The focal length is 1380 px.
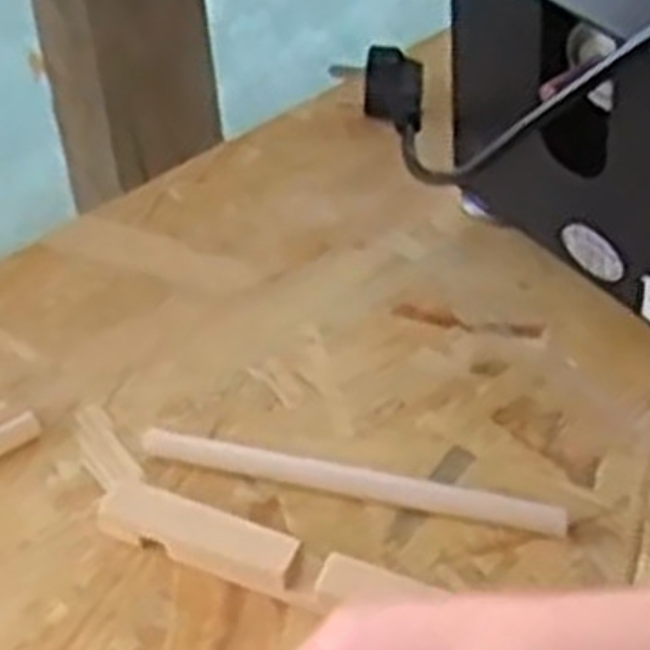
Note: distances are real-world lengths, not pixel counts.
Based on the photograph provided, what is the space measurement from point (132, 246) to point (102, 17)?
22.8 cm

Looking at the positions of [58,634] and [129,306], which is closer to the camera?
[58,634]

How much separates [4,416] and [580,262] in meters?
0.226

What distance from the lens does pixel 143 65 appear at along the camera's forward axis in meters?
0.783

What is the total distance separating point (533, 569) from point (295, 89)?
1.303 m

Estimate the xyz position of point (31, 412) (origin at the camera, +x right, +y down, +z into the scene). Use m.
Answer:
(-0.109, 0.032, 0.509)

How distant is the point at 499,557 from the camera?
1.543ft

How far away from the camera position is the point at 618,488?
0.486 metres

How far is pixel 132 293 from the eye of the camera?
1.837 feet

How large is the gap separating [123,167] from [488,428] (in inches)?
15.46

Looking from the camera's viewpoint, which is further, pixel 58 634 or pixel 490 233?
pixel 490 233

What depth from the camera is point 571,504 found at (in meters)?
0.478

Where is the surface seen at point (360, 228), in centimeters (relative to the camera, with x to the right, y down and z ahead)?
(1.5, -4.1, 58.2)

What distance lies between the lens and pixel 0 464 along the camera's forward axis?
49.9 centimetres

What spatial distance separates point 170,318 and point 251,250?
50 mm

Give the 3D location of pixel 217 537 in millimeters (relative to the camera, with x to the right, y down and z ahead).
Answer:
(-36, 70, 462)

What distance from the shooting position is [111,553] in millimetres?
474

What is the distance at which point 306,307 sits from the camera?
0.552 metres

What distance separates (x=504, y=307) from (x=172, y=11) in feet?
1.059

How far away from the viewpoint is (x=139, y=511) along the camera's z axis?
0.469 metres
